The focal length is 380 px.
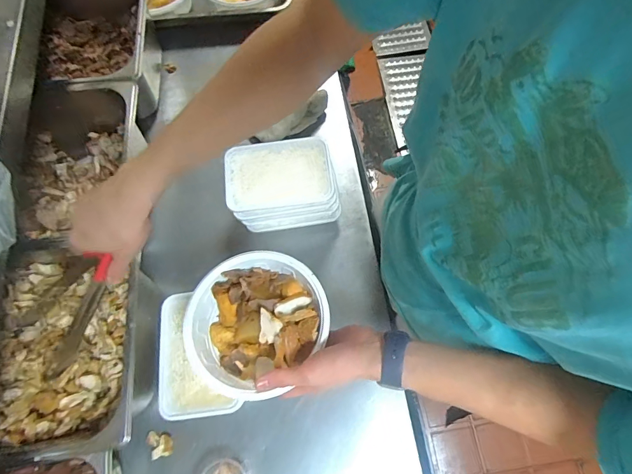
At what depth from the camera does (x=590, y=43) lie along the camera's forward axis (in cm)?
18.6

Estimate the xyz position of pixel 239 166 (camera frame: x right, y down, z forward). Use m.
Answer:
(-0.120, -0.112, 0.602)

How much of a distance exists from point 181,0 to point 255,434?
0.86m

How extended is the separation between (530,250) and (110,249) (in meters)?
0.40

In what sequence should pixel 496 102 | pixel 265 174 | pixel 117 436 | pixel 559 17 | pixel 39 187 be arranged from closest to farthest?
1. pixel 559 17
2. pixel 496 102
3. pixel 117 436
4. pixel 265 174
5. pixel 39 187

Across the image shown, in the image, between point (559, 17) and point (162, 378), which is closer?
point (559, 17)

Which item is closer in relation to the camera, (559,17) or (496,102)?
(559,17)

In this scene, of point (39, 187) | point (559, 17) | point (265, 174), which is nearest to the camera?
point (559, 17)

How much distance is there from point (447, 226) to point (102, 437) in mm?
458

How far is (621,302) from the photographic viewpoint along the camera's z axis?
0.662 ft

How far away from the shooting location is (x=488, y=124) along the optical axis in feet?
0.87

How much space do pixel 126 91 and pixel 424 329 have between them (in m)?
0.58

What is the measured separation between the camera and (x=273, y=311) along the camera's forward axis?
46.9cm

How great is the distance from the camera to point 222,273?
1.608 ft

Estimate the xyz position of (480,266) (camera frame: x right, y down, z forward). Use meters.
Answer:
(0.134, 0.024, 0.307)

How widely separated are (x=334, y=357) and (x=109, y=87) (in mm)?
555

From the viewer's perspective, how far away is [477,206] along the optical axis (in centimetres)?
31.3

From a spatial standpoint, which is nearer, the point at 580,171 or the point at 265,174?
the point at 580,171

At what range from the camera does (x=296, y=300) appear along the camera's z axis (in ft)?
1.59

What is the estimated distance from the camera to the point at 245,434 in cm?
58.1

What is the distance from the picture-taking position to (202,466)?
567 millimetres

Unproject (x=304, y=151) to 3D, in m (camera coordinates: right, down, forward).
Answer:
(-0.018, -0.138, 0.609)

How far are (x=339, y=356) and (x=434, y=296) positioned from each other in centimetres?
12.4
